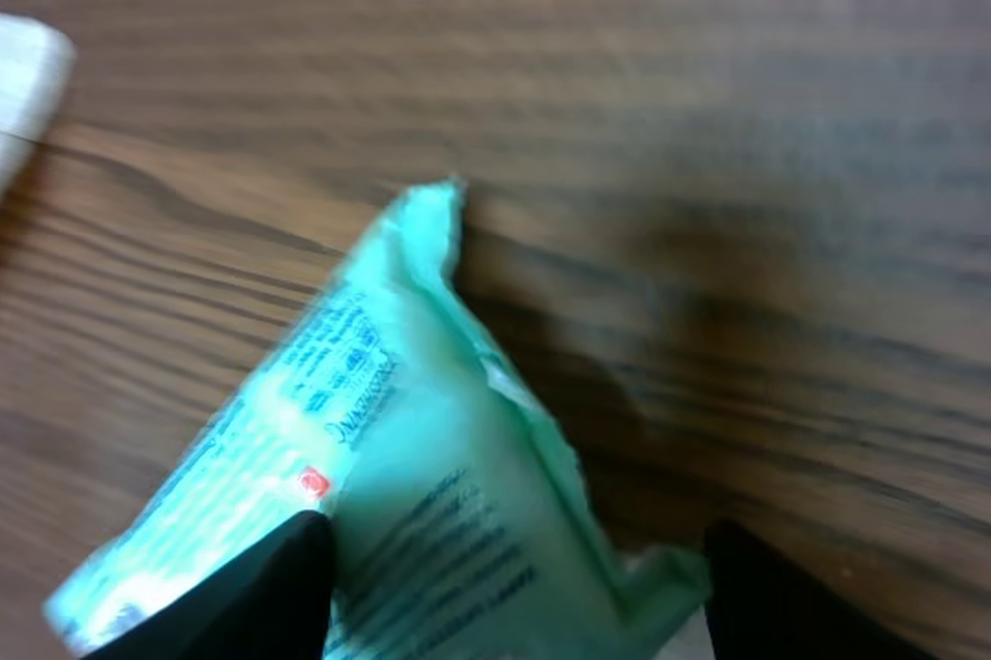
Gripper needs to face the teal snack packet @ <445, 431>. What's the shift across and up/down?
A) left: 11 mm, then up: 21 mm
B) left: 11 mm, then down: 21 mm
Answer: A)
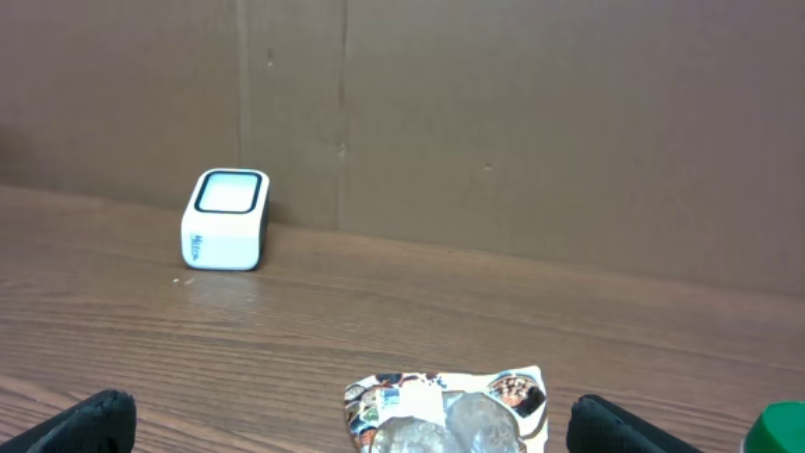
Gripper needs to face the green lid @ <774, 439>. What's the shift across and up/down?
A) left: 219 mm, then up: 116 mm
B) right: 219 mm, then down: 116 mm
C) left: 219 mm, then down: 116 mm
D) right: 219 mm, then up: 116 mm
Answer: B)
